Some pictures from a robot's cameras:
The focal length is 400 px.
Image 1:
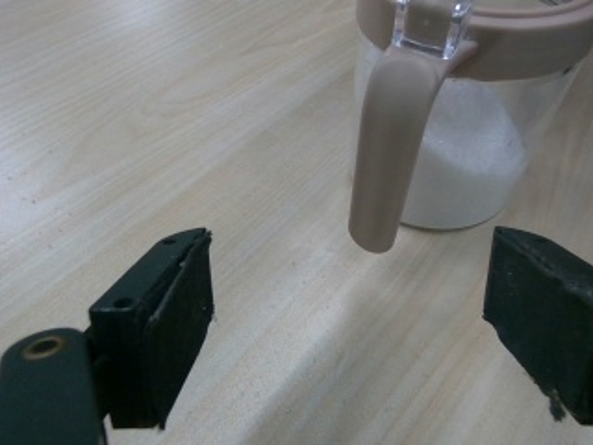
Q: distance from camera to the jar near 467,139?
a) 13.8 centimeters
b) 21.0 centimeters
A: a
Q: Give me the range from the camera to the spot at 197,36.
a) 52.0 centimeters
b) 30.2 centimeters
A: b
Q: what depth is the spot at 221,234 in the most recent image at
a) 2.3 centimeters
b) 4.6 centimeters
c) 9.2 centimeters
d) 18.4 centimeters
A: d
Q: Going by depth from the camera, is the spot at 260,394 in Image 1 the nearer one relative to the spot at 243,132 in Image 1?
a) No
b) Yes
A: b
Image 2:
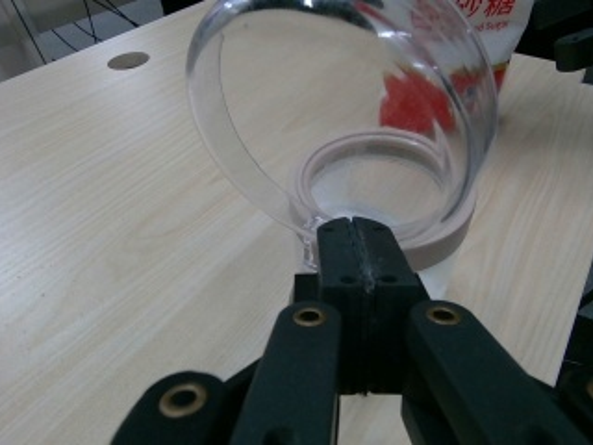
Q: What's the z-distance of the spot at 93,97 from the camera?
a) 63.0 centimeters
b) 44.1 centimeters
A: b
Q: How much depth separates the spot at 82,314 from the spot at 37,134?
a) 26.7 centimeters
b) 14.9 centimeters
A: b
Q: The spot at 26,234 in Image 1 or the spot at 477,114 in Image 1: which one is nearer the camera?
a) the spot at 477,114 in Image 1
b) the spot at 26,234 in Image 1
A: a
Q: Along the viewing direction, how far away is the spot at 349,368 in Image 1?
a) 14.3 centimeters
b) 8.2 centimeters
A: a
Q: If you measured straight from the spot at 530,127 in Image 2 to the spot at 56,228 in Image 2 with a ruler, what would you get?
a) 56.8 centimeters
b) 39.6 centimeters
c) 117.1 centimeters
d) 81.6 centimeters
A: b
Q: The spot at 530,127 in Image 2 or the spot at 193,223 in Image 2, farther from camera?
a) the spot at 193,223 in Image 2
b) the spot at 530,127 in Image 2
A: b
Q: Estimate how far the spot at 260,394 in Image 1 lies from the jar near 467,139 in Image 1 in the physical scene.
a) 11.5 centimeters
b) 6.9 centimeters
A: a
